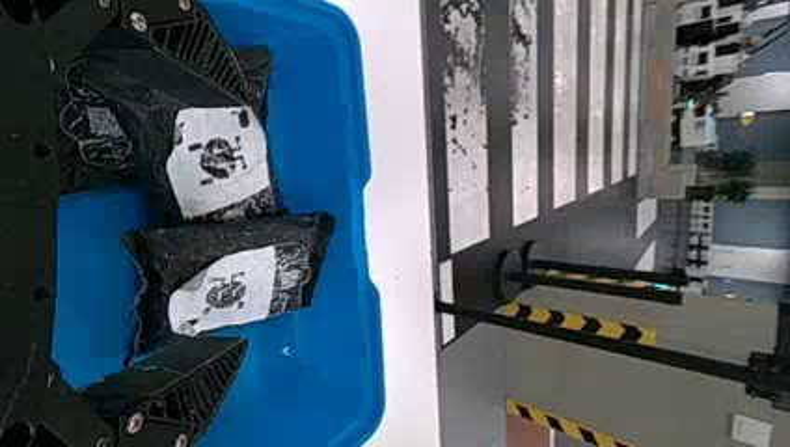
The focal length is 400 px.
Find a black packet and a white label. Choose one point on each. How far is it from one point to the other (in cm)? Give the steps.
Black packet: at (176, 252), depth ≈ 22.3 cm
White label: at (218, 166), depth ≈ 22.8 cm
Difference across the image ≈ 5.3 cm
Depth difference = 22.8 − 22.3 = 0.5 cm
Straight-line distance = √(difference across the image² + depth difference²) = √(5.3² + 0.5²) = 5.3 cm
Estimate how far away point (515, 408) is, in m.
2.548
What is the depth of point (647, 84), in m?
5.678
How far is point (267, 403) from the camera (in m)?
0.321
